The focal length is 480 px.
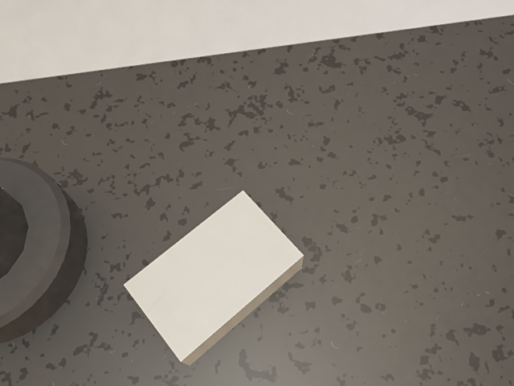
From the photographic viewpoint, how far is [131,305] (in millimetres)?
285

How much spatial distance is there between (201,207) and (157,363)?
0.10 meters

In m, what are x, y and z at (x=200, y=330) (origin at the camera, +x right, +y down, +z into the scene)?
(-0.030, 0.072, 0.251)

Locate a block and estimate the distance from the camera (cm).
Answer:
(214, 277), 26.2 cm

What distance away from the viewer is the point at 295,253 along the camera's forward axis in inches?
10.46

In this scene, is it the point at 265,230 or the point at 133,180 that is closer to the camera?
the point at 265,230

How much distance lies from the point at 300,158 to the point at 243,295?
10.7 cm

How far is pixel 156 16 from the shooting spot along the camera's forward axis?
120.7 centimetres

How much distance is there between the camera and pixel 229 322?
0.26 m

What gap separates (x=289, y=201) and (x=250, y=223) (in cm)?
4.4

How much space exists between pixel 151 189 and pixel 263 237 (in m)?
0.09

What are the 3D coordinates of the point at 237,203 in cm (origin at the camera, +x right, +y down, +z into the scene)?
(-1.1, 0.6, 27.9)

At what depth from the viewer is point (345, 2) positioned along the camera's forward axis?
120.1 centimetres

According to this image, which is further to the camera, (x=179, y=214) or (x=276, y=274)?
(x=179, y=214)

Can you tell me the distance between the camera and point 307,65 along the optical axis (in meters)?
0.35

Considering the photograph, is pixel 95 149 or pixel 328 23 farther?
pixel 328 23

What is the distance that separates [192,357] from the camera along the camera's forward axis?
25.8 centimetres

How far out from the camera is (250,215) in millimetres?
276
